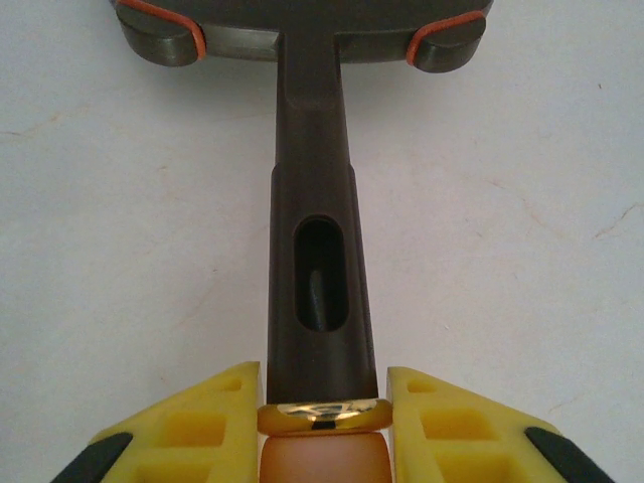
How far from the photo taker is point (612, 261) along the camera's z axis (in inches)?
7.87

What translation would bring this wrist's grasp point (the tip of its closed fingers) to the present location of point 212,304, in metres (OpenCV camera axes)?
(-0.043, -0.011, 0.056)

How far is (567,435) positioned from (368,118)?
0.556ft

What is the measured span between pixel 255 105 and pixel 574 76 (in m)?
0.174

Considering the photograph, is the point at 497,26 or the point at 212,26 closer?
the point at 212,26

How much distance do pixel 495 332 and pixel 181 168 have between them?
0.497 ft

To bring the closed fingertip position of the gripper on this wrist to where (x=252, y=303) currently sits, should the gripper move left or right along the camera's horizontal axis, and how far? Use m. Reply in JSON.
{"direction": "left", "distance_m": 0.029}

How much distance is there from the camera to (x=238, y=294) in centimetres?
15.2

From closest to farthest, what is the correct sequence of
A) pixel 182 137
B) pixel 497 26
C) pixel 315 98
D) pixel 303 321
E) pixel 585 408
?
pixel 303 321 < pixel 315 98 < pixel 182 137 < pixel 585 408 < pixel 497 26

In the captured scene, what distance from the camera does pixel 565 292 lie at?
0.623ft

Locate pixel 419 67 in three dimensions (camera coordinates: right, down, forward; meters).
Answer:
(0.033, -0.060, 0.136)

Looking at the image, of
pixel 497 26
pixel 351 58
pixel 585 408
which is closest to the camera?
pixel 351 58

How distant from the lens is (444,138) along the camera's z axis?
18.6cm

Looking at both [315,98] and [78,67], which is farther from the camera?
[78,67]

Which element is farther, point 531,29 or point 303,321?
point 531,29

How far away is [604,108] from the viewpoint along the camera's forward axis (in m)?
0.214

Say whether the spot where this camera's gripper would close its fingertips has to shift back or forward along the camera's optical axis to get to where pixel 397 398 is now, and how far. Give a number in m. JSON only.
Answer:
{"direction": "back", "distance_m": 0.017}

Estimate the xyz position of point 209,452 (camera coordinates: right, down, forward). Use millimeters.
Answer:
(-18, 34, 63)

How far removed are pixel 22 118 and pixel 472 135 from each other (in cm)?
18.8

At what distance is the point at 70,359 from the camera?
13.5cm

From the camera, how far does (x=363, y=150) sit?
6.86 inches

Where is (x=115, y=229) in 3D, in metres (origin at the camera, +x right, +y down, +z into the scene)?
(-0.076, -0.004, 0.145)

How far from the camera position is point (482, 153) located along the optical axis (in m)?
0.190

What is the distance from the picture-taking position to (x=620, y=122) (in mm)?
216

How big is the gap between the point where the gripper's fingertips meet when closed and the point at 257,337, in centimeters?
6.4

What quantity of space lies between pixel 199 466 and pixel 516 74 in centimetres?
22.1

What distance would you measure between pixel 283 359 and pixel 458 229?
0.124 m
